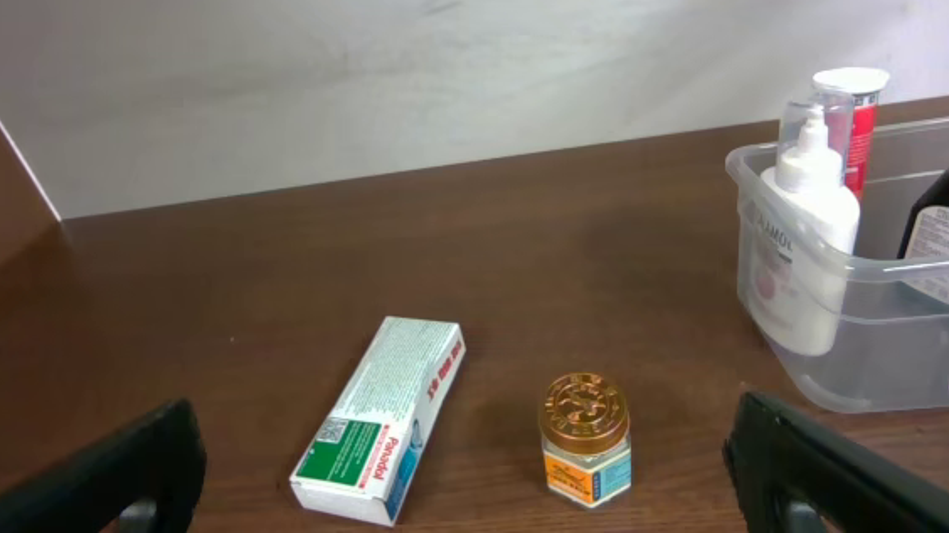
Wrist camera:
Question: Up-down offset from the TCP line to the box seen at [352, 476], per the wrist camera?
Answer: The box seen at [352, 476] is 145 millimetres down.

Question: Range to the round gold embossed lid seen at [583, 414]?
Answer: Roughly 238 millimetres.

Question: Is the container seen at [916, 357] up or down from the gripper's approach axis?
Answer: Move down.

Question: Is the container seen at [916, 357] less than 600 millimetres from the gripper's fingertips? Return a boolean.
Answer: true

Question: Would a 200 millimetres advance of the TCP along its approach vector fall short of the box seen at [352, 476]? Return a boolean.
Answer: false

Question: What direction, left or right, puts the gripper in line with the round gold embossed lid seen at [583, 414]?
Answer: That's right.

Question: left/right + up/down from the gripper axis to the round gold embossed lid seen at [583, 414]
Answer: Shift 49 millimetres right and 104 millimetres down.

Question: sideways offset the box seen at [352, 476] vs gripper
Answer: Something like 56 millimetres left.

